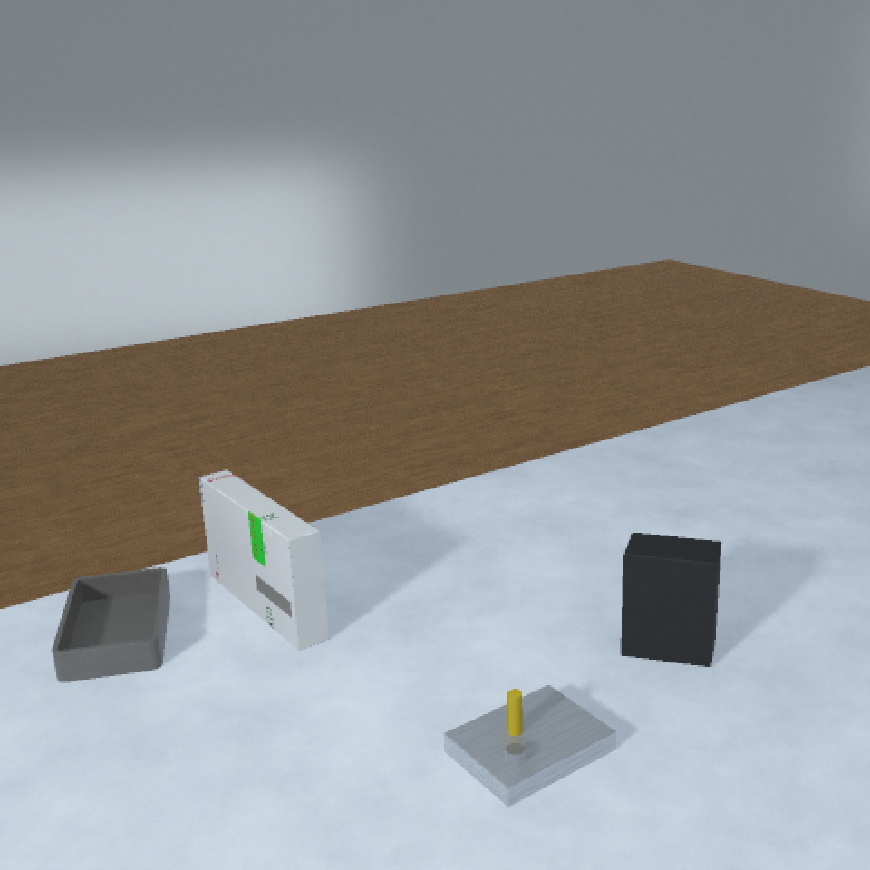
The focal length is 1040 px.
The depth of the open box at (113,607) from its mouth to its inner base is 0.016 metres.
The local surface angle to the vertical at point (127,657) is 0°.
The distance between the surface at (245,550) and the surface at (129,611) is 0.085 metres.
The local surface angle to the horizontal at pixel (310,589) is 90°.
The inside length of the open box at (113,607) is 0.087 metres.
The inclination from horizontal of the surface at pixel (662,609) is 90°.
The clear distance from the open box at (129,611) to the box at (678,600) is 0.263 metres.
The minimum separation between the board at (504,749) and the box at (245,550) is 0.130 metres.
